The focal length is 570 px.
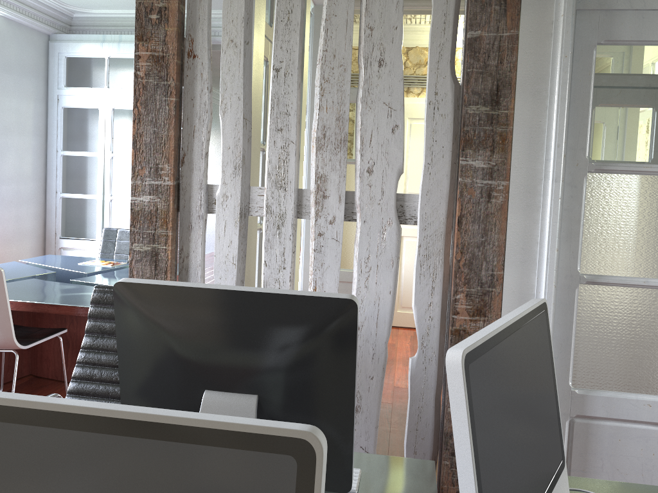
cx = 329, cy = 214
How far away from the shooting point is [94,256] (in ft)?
19.1

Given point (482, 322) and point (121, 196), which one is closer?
point (482, 322)

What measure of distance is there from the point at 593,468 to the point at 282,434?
6.86ft

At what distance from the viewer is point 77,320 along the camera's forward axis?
12.4 feet

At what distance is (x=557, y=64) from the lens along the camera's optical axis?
201 cm

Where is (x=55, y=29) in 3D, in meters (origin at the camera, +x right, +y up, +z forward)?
(-2.76, 1.87, 5.74)

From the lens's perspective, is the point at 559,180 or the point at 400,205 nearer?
the point at 559,180

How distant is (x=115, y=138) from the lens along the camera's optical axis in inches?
239

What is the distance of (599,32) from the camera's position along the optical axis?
2037 millimetres

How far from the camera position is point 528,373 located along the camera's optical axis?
0.97 m

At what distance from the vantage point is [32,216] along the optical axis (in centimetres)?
566

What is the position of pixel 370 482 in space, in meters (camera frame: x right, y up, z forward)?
(0.10, -0.62, 1.32)

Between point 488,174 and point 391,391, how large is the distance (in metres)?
2.31

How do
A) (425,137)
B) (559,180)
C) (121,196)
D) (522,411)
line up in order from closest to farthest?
(522,411), (559,180), (425,137), (121,196)

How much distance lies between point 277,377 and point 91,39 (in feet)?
18.2

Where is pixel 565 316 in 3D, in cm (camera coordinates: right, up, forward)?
(88, -38, 210)

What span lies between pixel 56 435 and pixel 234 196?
5.84ft

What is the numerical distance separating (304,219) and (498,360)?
12.1ft

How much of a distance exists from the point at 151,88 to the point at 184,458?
198cm

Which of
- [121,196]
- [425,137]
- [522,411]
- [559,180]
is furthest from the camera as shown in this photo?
[121,196]

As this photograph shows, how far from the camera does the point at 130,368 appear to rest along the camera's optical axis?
1.14m

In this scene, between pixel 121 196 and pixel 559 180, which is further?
pixel 121 196

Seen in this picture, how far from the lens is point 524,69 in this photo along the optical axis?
204 centimetres
